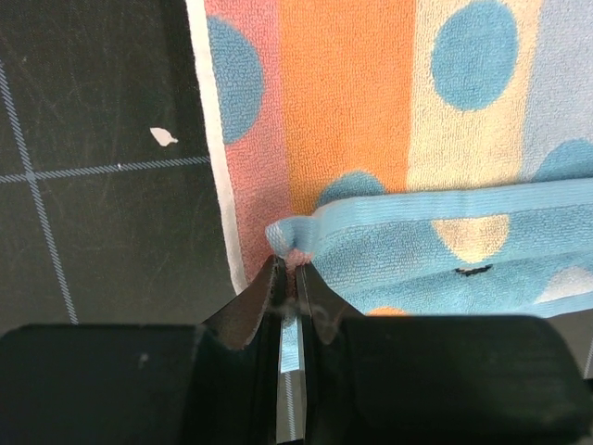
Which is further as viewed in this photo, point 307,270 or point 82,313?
point 82,313

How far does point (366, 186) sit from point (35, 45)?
0.154m

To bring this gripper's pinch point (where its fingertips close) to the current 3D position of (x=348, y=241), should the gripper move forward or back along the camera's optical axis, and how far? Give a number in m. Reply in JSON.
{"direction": "forward", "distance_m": 0.036}

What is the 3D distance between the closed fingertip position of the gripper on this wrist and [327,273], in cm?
3.9

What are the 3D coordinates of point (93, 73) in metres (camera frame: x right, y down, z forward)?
(-0.085, -0.063, 0.150)

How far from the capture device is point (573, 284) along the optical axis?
22.9 centimetres

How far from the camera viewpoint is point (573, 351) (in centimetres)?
24.7

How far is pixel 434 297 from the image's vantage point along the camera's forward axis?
8.43 inches

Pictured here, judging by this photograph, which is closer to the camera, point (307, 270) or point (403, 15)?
point (307, 270)

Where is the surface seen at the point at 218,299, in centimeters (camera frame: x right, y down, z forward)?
(-4.2, 3.9, 19.1)

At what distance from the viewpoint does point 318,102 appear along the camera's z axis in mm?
166

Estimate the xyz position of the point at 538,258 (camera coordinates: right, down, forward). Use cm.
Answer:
(14.9, 2.1, 22.2)

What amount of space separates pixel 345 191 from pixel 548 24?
12.3 centimetres

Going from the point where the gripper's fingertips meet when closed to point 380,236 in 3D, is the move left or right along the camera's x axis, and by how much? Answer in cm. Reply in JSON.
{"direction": "right", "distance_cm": 4.7}

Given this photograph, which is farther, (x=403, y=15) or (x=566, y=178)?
(x=566, y=178)

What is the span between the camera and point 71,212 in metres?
0.165

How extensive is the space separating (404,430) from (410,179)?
17.2 centimetres

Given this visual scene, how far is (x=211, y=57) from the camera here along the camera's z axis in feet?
0.487

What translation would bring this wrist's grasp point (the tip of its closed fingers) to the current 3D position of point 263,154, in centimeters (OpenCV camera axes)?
(-1.2, -5.0, 1.7)

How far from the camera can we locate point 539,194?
20.5 cm

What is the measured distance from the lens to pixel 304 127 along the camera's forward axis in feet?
0.551

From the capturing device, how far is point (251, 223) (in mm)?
174

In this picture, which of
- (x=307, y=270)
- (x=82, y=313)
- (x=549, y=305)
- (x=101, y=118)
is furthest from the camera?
(x=549, y=305)

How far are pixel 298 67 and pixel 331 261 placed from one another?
9.3 centimetres

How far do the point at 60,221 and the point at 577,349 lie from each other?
32.5cm

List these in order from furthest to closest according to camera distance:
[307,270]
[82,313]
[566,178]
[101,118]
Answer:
[566,178] > [82,313] > [101,118] > [307,270]

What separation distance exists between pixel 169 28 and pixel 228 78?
0.032 meters
